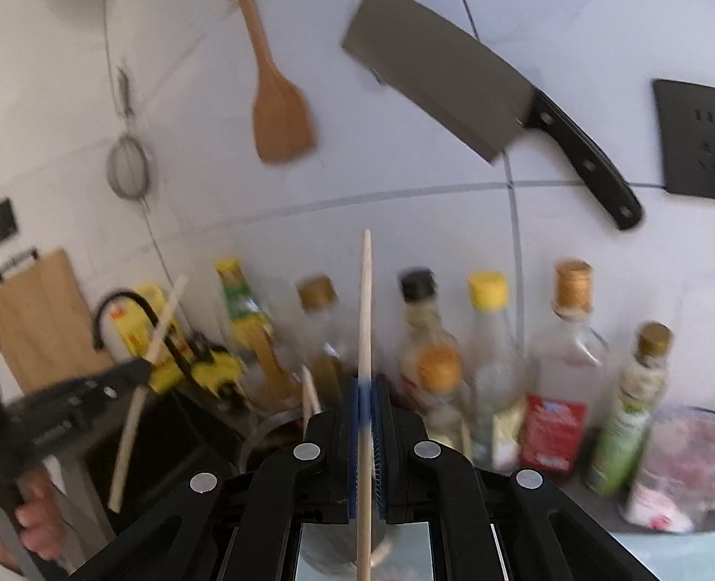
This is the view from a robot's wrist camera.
Which of the two, the surface at [399, 460] or the surface at [154, 426], is further from the camera?
Answer:
the surface at [154, 426]
Find out if the surface at [603, 341] is farther than 0.47 m from the camera
Write 1 for yes and 0 for no.
Answer:
0
The surface at [514, 401] and the surface at [573, 321]: which one is nearer to the camera?
Answer:
the surface at [573, 321]
Determine whether the surface at [379, 333] or the surface at [572, 109] is closer to the camera.
Answer:
the surface at [572, 109]
